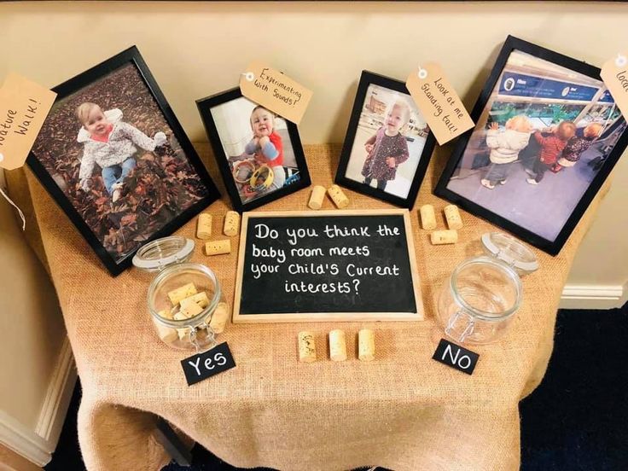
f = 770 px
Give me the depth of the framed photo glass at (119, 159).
1050 millimeters

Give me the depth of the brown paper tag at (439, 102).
1048 millimeters

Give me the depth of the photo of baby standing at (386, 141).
1116 millimeters

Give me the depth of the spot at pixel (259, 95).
1067 millimeters

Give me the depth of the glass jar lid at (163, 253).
1102 millimeters

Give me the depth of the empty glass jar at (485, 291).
1067 millimeters

